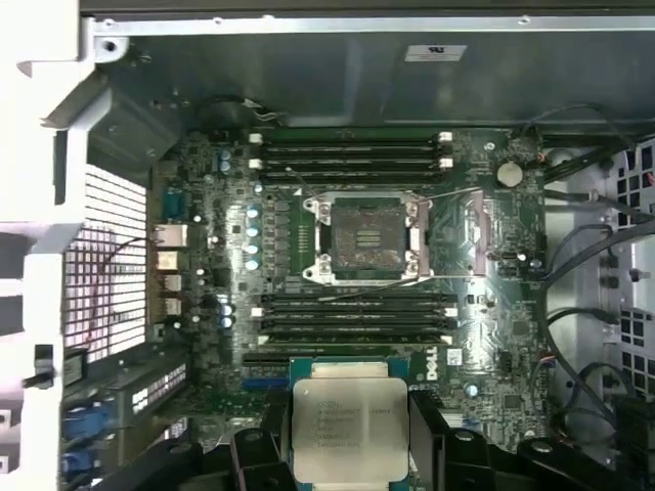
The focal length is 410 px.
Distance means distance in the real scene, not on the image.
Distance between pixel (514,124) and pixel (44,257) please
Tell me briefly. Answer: Looks like 0.330 m.
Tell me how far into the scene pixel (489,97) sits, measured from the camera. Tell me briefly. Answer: Looks like 0.276 m.
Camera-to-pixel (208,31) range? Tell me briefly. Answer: Pixel (208,31) sits about 0.183 m away.
